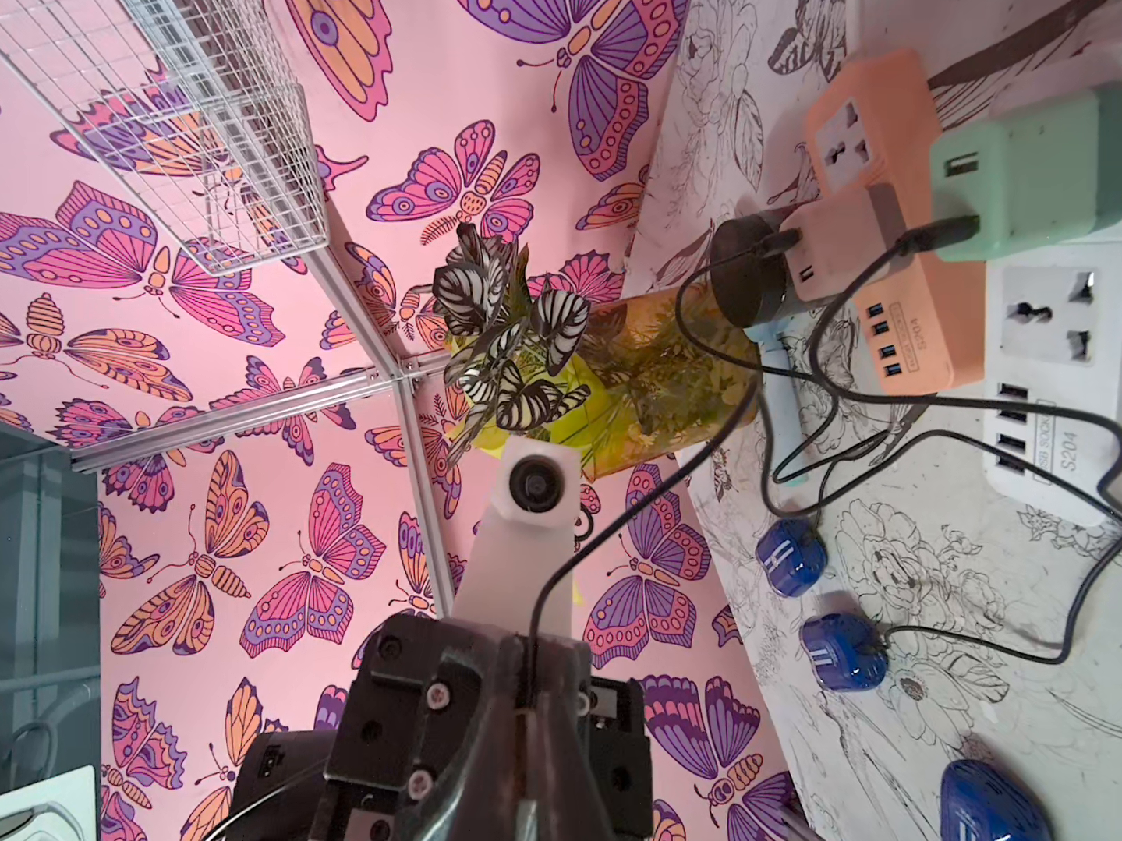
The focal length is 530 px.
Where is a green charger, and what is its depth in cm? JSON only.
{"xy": [1034, 169], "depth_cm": 15.9}
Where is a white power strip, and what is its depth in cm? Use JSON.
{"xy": [1096, 305], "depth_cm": 18.2}
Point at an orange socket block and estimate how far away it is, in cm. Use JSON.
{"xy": [873, 120], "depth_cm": 25.3}
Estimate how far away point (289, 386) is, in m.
0.894
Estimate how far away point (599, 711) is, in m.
0.186
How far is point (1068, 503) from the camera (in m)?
0.208
